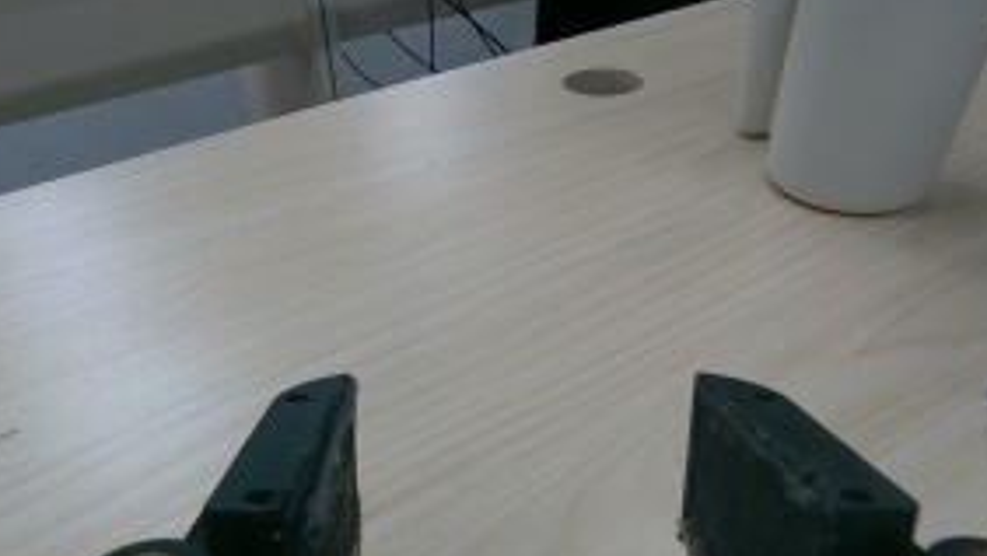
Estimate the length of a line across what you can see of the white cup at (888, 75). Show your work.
Real size ≈ 7.1 cm
Edge pixels: (786, 53), (971, 94)
Size in the image = √((971 − 786)² + (94 − 53)²) = 189 px
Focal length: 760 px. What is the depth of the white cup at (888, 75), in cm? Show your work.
Depth = focal length × real size / size in the image = 760 × 7.1 / 189 = 28.6 cm
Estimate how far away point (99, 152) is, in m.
2.02
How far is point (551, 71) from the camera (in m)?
0.48
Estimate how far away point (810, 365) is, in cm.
25.5
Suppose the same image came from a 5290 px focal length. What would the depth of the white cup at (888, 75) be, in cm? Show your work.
Depth = focal length × real size / size in the image = 5290 × 7.1 / 189 = 198.7 cm
